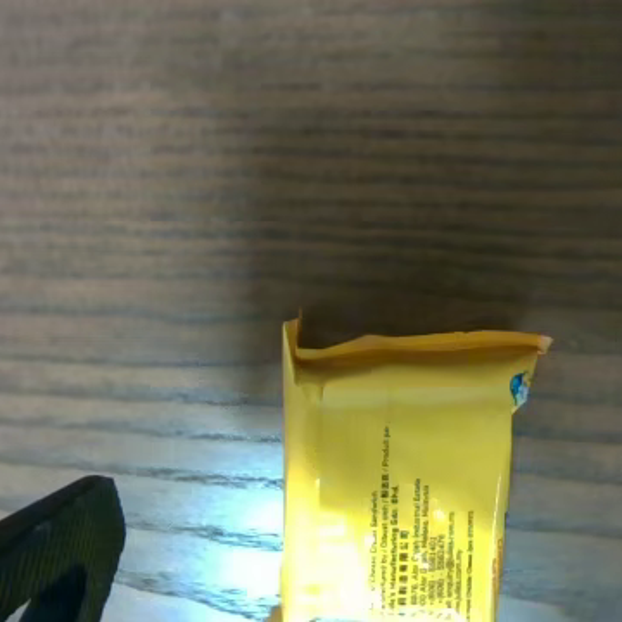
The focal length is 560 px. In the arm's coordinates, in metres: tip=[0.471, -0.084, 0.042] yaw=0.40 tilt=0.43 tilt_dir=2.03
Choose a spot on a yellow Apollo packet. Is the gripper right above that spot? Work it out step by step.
Yellow Apollo packet: at (399, 403)
Going straight down, the gripper lands at: (373, 467)
Gap right in the image ≈ 0.006 m
Gap up in the image ≈ 0.014 m
Image right, in the arm's axes = (cos(yaw), sin(yaw)) = (cos(0.40), sin(0.40)) = (0.921, 0.389)
Image up, in the arm's axes = (-sin(yaw), cos(yaw)) = (-0.389, 0.921)
Move = gap right × image right + gap up × image up = 0.006 × (0.921, 0.389) + 0.014 × (-0.389, 0.921) = (0.000, 0.015) m
Target = tip + move = (0.471, -0.084) + (0.000, 0.015) = (0.471, -0.069) m
Length of the move = √(0.000² + 0.015²) = 0.015 m
Lined up (within 0.02 m)? 0.015 < 0.02, so yes
